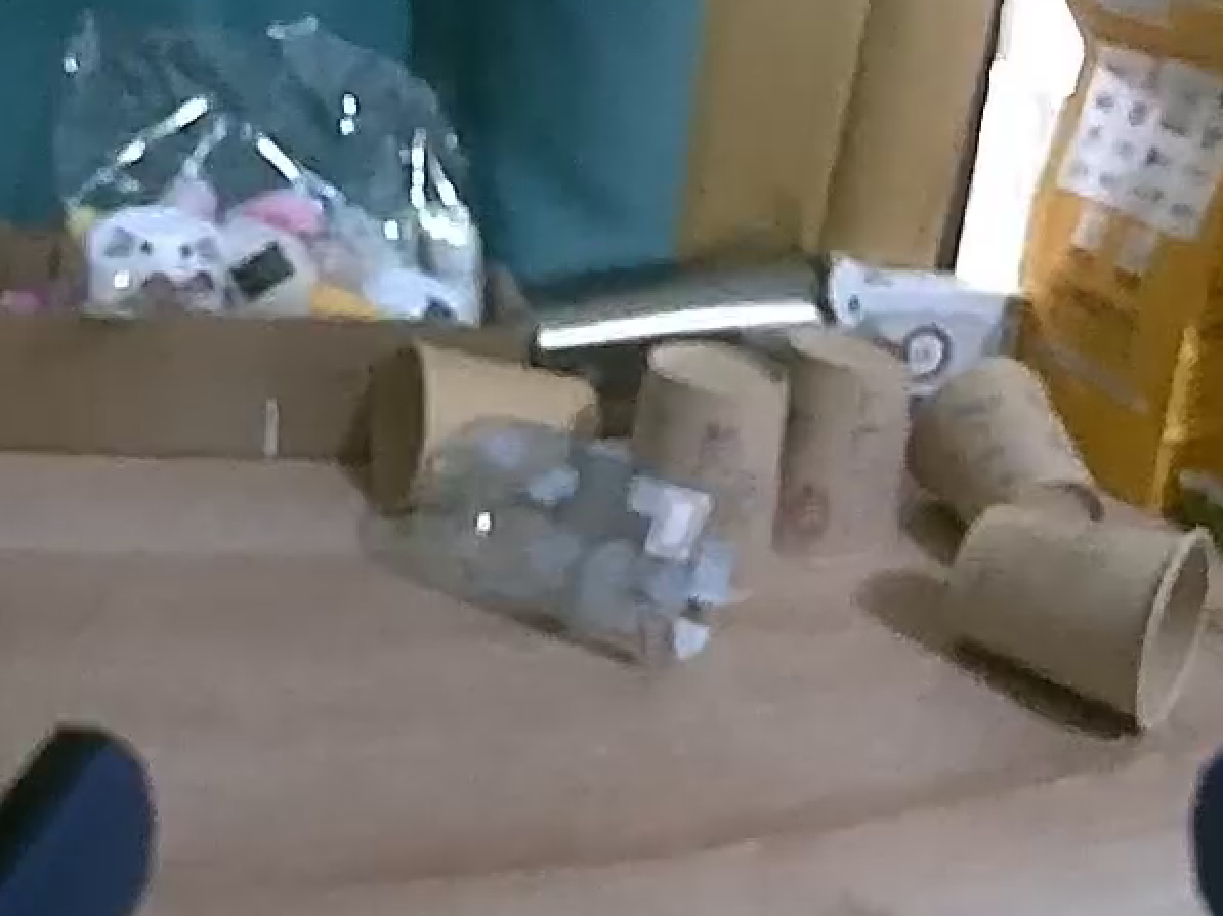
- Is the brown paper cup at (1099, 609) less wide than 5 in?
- yes
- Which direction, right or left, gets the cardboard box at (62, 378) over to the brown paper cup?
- right
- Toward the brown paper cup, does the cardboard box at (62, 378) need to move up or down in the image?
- down
